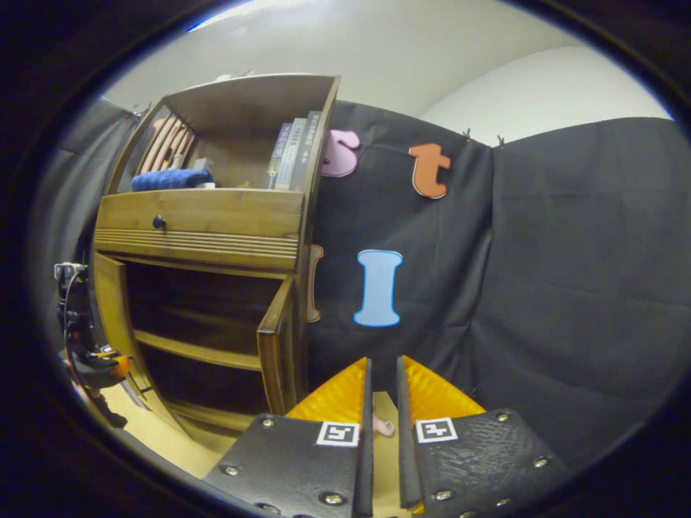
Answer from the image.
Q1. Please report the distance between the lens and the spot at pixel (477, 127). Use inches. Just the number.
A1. 45.8

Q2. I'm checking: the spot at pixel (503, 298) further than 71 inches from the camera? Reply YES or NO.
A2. NO.

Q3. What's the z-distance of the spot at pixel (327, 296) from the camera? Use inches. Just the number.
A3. 31.6

